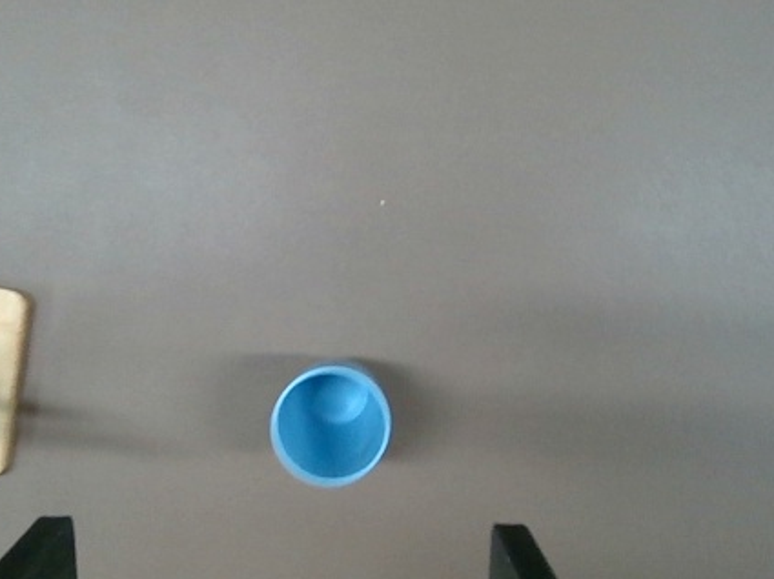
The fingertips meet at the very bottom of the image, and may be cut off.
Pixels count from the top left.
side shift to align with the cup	0.5 inches right
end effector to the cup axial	15.9 inches
